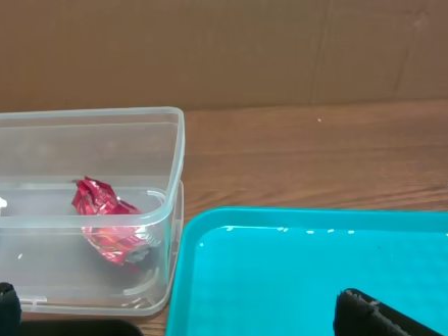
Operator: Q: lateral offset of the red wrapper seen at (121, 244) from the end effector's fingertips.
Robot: left: 3.9 centimeters
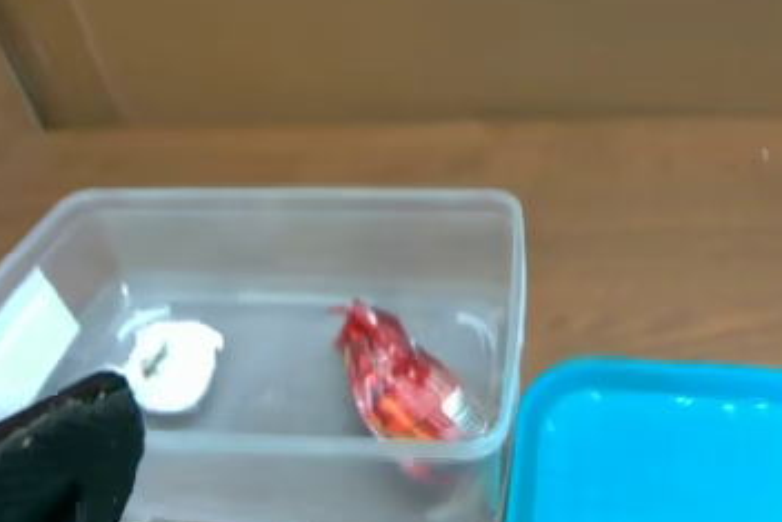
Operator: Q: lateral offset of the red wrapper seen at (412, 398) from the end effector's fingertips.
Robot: left: 4.5 centimeters
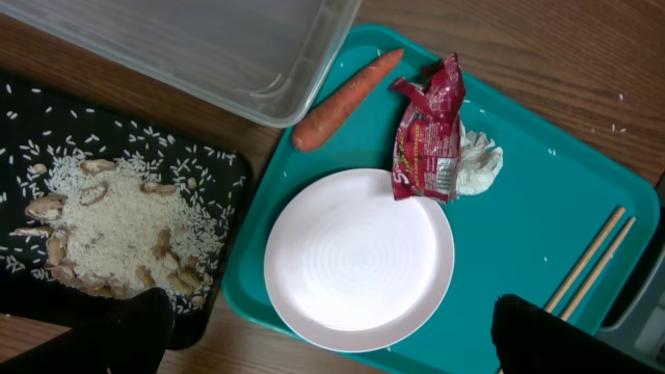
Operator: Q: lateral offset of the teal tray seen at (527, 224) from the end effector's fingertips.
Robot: right: 21.4 centimeters
